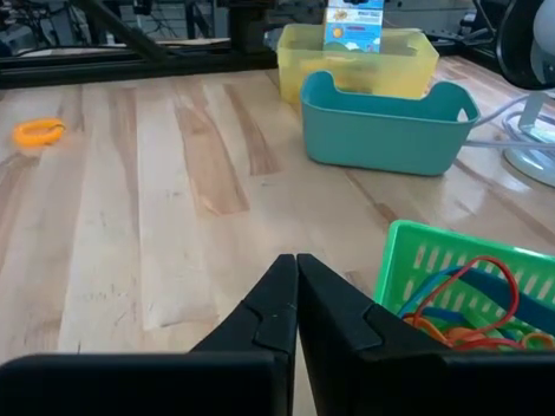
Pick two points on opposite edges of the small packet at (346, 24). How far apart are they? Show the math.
True size ≈ 7.3 cm
Opposite edges: (324, 23), (381, 26)
Size in pixels = √((381 - 324)² + (26 - 23)²) = 57 px
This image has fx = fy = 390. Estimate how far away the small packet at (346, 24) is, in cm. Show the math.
Depth = focal length × true size / size in pixels = 390 × 7.3 / 57 = 49.9 cm
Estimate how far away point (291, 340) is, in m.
0.061
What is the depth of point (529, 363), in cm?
3.4
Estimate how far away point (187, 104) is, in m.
0.474
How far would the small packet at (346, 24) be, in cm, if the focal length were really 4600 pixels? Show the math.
Depth = focal length × true size / size in pixels = 4600 × 7.3 / 57 = 589.1 cm
